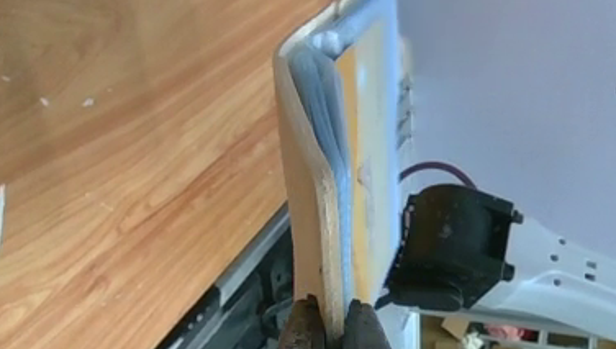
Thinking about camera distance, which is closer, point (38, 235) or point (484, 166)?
point (38, 235)

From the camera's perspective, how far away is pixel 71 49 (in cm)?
30.2

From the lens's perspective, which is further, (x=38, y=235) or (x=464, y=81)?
(x=464, y=81)

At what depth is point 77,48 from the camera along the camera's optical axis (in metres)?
0.31

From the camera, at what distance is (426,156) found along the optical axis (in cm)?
83.6

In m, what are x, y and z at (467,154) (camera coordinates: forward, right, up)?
(0.816, 0.186, 0.022)

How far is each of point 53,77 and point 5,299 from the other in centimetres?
9.0

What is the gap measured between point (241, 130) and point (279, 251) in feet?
0.34

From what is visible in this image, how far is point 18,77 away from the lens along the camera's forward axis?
277mm

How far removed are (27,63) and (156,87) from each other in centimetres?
8.6

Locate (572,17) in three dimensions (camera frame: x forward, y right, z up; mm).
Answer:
(712, 267, 157)

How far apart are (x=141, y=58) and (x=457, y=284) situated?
27.2cm

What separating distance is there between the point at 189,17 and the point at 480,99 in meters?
0.47

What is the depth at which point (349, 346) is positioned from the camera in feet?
0.36

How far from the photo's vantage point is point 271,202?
0.50 metres

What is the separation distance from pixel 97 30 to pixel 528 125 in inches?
22.27

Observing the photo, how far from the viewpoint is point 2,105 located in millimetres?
270

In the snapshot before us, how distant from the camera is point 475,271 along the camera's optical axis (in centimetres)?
48.5

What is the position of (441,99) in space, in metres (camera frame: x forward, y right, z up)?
(0.798, 0.151, 0.083)

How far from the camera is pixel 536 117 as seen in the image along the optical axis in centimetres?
76.7
